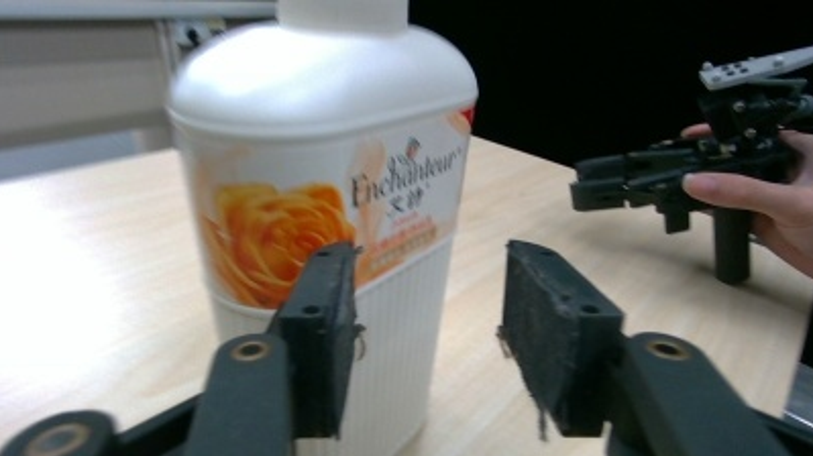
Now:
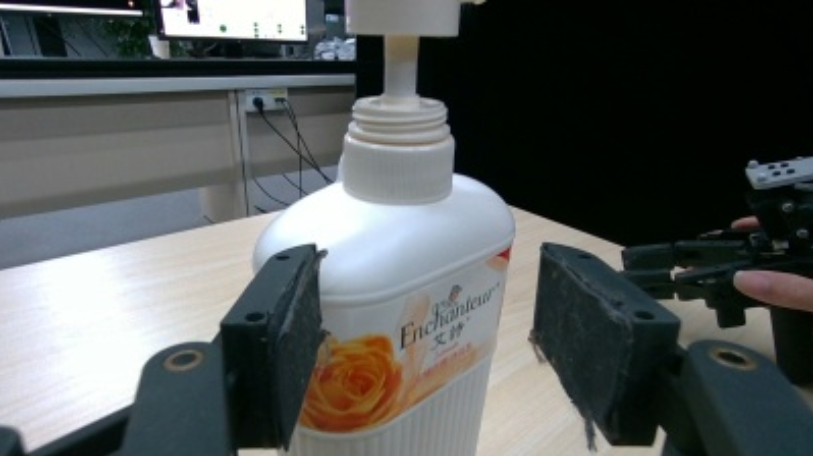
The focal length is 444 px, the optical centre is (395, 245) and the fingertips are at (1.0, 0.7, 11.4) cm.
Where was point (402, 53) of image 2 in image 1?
out of view
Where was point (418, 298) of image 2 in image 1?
[371, 145]
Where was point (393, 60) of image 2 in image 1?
out of view
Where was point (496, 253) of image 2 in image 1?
[458, 109]
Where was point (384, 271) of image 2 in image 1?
[329, 104]
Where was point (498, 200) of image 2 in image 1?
[459, 53]
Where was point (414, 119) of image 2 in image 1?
out of view
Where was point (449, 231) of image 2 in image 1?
[405, 69]
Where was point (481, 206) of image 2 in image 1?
[441, 52]
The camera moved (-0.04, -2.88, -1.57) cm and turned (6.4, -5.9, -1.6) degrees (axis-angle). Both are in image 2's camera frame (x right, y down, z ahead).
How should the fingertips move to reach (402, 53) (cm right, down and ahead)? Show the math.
In image 1: out of view, so can't triangulate
Depth ≈ 12.3 cm
Right of the camera = (x - centre x) * depth / focal length = (402 - 395) * 12.3 / 444 = 0.2 cm
Down from the camera = (y - centre y) * depth / focal length = (53 - 245) * 12.3 / 444 = -5.3 cm
Offset = (right, down, depth) - fingertips = (0.2, -5.3, 12.3) - (1.0, 0.7, 11.4) = (-0.8, -6.0, 0.9) cm
Would closing now pinch that exact spot? no
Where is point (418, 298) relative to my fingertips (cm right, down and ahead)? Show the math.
In image 1: (371, 145)
Lens distortion: small
With the camera's turn undone = (371, 145) rotated by (-6.4, 5.9, 1.6) degrees = (419, 196)
Disparity in y = 196 - 298 = -102 px
Pixels from centre = 196 - 245 = -49 px
Depth = (focal length * move down - pixels from centre * move ahead) / disparity = (444 * (-2.88) - (-49) * (-1.57)) / (-102) = (-1278.72 - 76.93) / (-102) = -1355.65 / (-102) = 13.3 cm
Right of the camera = (x - centre x) * depth / focal length = (418 - 395) * 13.3 / 444 = 0.7 cm
Down from the camera = (y - centre y) * depth / focal length = (298 - 245) * 13.3 / 444 = 1.6 cm
Offset = (right, down, depth) - fingertips = (0.7, 1.6, 13.3) - (1.0, 0.7, 11.4) = (-0.3, 0.9, 1.9) cm
Would closing now pinch that exact spot? no
